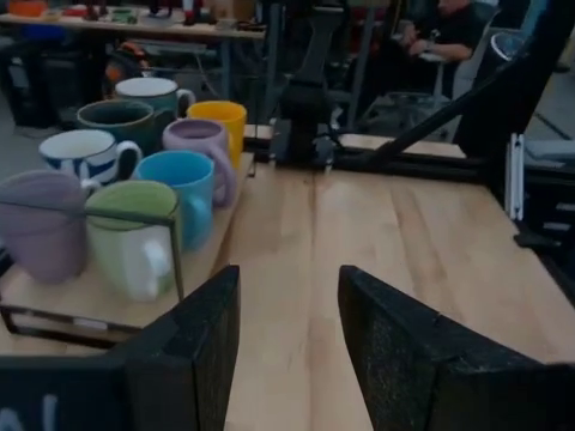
Does aligning the hand with the handle at 127,145 involve moving right? Write 1 for yes and 0 for no.
Answer:
0
What's the left-right separation from the fingertips to the green mug at 132,250 in millimeters? Roughly is fine.
Answer:
124 mm left
am i left of the blue mug at 180,169
Write 1 for yes and 0 for no.
Answer:
0
Would moving the gripper 750 mm in its pointing direction leave it still before the handle at 127,145? Write 1 for yes and 0 for no.
Answer:
0
How far in front of the tool tip does the green mug at 132,250 sit along the gripper's axis, ignoring sideways offset in millimeters? Roughly is fine.
Answer:
approximately 212 mm
